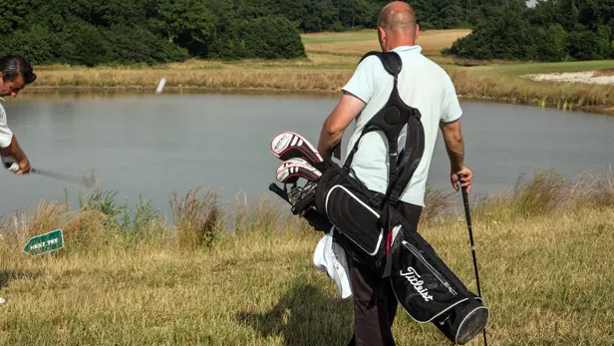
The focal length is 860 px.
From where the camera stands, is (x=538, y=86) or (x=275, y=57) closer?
(x=538, y=86)

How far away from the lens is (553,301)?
582cm

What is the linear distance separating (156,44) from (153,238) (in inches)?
2189

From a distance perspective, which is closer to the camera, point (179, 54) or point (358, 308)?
point (358, 308)

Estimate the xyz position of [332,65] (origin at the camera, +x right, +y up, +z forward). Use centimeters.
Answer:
(188, 795, 6358)

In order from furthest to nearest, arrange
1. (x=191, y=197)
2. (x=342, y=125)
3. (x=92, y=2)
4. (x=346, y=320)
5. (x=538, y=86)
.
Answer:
(x=92, y=2), (x=538, y=86), (x=191, y=197), (x=346, y=320), (x=342, y=125)

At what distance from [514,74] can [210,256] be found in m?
41.5

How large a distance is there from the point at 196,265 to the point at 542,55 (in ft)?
196

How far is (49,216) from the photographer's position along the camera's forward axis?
9762 millimetres

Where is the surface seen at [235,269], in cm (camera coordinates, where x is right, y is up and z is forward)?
(-59, -80, 715)

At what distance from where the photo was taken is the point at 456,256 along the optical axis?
24.0 feet

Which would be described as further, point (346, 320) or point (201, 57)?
point (201, 57)

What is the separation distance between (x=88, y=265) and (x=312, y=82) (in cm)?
3773

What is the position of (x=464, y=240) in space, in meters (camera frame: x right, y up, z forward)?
(1.49, -0.64, 8.22)

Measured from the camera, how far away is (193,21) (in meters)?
69.1

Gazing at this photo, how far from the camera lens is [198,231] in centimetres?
931

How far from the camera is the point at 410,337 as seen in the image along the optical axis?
16.8 ft

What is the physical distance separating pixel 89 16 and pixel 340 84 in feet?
96.8

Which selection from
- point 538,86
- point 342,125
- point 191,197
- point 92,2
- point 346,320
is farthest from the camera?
point 92,2

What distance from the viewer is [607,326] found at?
526 cm

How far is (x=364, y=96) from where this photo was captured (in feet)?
13.0

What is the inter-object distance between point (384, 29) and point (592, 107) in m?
32.5

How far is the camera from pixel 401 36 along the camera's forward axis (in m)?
4.12
